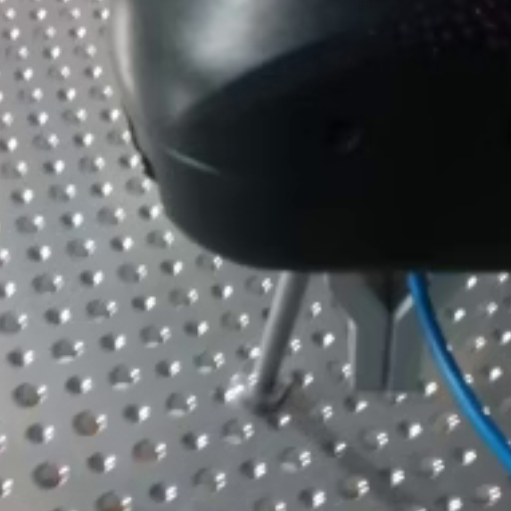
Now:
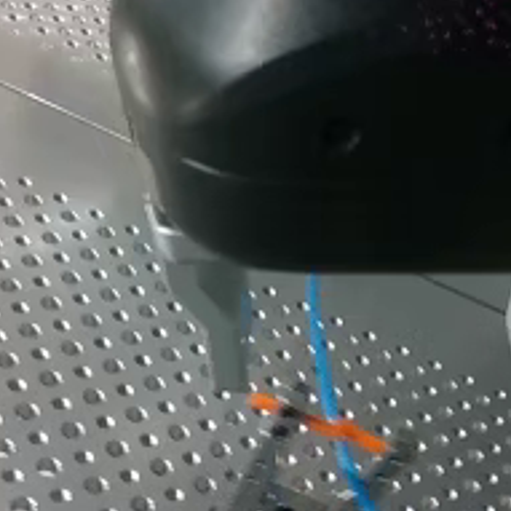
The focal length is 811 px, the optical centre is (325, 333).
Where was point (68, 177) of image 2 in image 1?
out of view
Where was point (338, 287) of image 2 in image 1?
hidden
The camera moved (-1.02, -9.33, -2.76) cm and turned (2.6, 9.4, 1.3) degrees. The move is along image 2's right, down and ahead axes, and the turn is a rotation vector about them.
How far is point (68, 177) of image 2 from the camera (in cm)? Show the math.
Same point in image 1: out of view, so can't triangulate
Depth ≈ 44.1 cm
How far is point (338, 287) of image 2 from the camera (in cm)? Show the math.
Same point in image 1: hidden, so can't triangulate
Depth ≈ 45.9 cm
